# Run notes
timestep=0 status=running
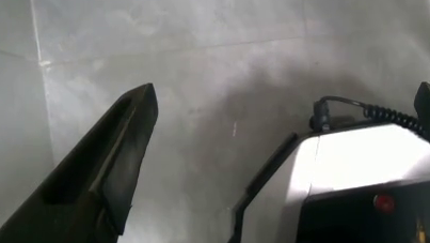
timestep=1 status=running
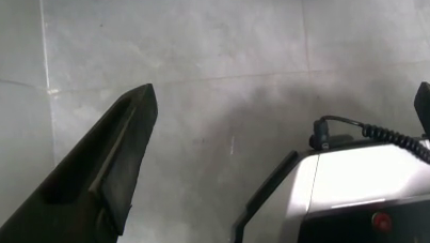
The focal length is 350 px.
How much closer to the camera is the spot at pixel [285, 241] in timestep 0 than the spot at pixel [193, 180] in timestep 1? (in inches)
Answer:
11.0 in
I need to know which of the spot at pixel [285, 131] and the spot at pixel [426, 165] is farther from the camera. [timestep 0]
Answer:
The spot at pixel [285, 131]
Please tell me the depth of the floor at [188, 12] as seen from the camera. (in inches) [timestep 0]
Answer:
Approximately 30.0 in
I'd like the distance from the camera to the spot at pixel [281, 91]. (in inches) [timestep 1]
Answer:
Approximately 30.8 in
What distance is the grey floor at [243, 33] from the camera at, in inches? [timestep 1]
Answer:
Approximately 30.8 in
